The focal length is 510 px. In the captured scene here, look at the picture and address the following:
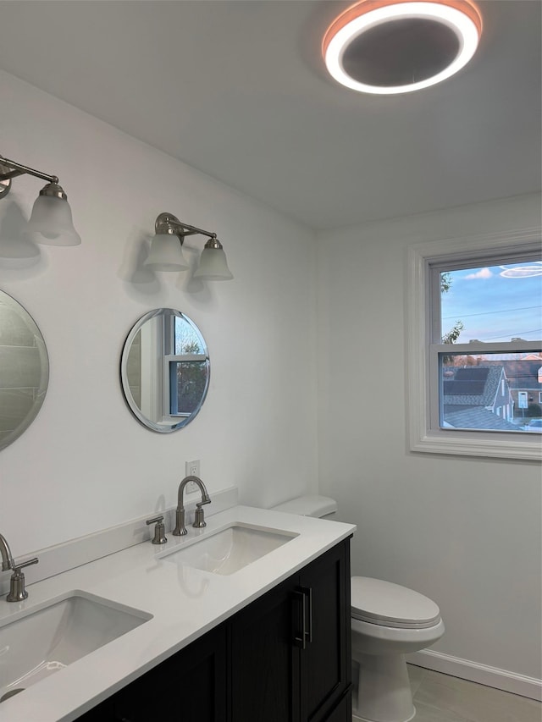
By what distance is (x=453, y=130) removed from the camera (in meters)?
1.88

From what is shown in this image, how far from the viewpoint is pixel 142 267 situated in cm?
193

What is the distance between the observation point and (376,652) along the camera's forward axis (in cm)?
222

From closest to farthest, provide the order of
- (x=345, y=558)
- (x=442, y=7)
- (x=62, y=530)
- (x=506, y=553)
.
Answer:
(x=442, y=7)
(x=62, y=530)
(x=345, y=558)
(x=506, y=553)

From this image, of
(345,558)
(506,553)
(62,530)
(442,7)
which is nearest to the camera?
(442,7)

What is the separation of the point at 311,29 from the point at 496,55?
21.5 inches

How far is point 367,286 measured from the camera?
2.97 metres

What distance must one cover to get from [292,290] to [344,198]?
590 mm

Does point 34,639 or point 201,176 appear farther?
point 201,176

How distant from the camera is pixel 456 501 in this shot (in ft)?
8.77

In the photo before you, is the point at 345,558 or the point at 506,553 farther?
the point at 506,553

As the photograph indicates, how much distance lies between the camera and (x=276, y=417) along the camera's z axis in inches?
108

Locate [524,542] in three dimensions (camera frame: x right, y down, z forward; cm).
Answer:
(125, 89, 250)

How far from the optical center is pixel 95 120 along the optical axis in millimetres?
1774

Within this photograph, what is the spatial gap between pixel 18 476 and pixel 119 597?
470mm

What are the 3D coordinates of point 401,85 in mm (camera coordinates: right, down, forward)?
(387, -814, 1503)

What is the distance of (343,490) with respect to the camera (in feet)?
9.89

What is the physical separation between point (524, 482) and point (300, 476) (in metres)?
1.16

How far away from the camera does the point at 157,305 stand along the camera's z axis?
6.57ft

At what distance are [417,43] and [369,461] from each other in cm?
215

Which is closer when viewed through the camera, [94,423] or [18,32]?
[18,32]

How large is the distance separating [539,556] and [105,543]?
2.03 metres

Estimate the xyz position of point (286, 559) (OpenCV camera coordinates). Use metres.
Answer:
(0.05, 0.65, 1.65)
